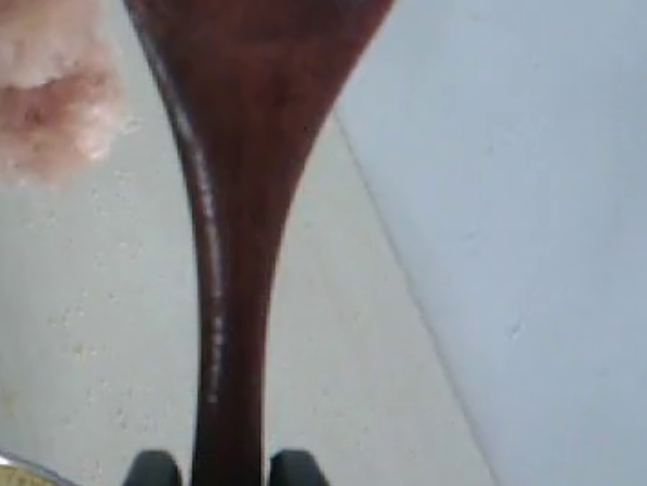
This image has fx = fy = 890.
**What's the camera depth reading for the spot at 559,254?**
Its depth is about 41.8 cm.

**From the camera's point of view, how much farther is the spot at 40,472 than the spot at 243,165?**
Close to 13.9 cm.

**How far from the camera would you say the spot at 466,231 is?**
The camera is 45.9 cm from the spot at 466,231.

